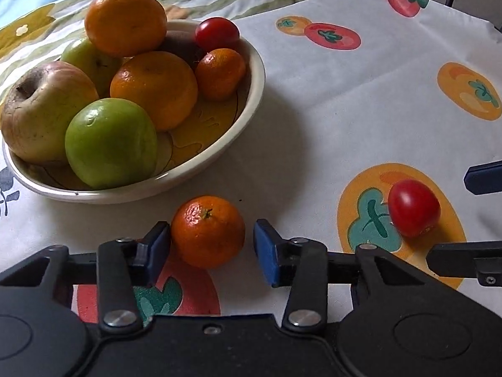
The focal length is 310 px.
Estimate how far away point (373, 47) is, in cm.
28.2
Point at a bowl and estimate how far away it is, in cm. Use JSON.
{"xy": [251, 105], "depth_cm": 18.3}
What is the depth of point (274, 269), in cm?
10.5
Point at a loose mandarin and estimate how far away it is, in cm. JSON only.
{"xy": [208, 231], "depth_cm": 14.1}
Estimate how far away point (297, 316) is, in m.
0.062
